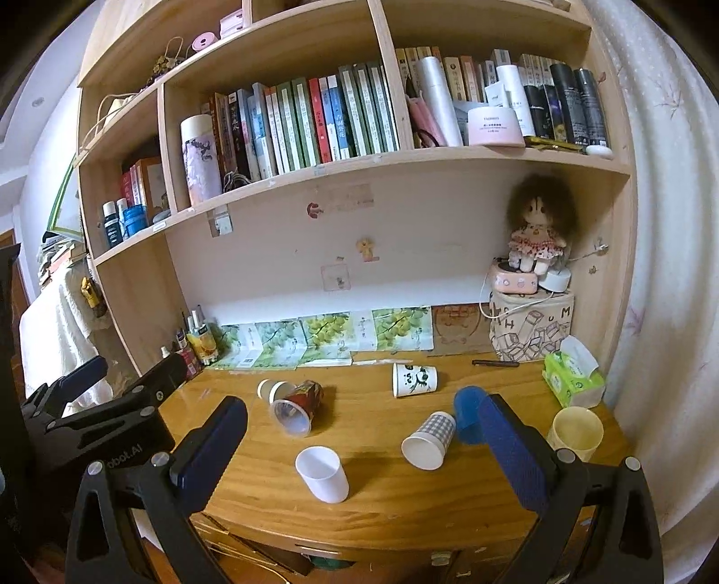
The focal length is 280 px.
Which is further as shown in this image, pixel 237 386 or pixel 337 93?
pixel 237 386

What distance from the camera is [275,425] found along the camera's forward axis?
537mm

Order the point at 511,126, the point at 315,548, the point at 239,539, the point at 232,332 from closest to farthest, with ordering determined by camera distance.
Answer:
the point at 511,126, the point at 315,548, the point at 239,539, the point at 232,332

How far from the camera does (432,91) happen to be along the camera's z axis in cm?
29.6

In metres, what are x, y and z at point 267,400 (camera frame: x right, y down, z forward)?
(-0.219, 0.186, 0.581)

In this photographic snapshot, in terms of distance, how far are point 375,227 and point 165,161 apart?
1.593ft

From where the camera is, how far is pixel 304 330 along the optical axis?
79.5cm

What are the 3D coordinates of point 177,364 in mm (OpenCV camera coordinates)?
(-110, 27, 135)

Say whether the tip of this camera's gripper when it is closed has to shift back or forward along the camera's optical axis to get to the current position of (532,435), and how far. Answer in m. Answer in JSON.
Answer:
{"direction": "back", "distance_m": 0.050}

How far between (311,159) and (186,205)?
243mm

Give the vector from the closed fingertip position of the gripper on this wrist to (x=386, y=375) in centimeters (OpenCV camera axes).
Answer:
(5.0, 9.9, 51.4)

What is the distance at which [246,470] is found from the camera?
0.431m

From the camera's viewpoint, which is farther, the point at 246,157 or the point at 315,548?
the point at 246,157

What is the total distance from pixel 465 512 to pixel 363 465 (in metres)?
0.189

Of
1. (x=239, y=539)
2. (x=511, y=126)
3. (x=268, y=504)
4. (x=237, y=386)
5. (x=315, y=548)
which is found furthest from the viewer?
(x=237, y=386)

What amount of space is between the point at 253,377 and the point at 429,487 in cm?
54.8

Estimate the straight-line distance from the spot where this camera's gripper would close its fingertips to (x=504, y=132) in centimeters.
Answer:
34.2

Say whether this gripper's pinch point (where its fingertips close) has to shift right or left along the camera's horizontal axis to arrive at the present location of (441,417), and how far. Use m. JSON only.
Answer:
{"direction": "right", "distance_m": 0.127}

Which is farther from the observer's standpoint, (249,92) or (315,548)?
(249,92)

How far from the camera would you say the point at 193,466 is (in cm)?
6.5

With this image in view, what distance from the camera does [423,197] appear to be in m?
0.592

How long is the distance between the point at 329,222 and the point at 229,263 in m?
0.327

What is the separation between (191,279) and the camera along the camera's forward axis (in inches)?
30.46

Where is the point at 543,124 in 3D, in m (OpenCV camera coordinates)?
(0.302, -0.327, 0.308)

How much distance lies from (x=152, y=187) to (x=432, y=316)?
84.4 cm

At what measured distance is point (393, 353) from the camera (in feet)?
2.367

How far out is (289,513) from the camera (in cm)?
34.7
